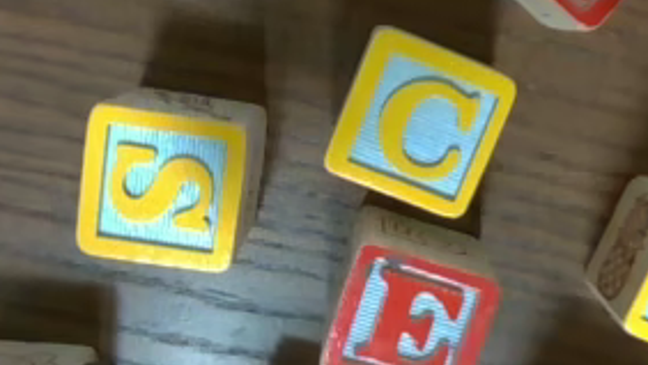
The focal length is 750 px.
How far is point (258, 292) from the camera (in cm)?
17.8
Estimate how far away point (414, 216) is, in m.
0.18
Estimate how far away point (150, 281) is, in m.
0.18
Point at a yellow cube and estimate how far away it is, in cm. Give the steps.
Position in the image: (428, 102)
Edge pixels: (391, 194), (449, 52)
Apparent size = sqrt((449 - 391)^2 + (194 - 52)^2) = 153 px
Real size: about 3.0 cm
Depth = focal length * real size / apparent size = 750 * 3.0 / 153 = 14.7 cm
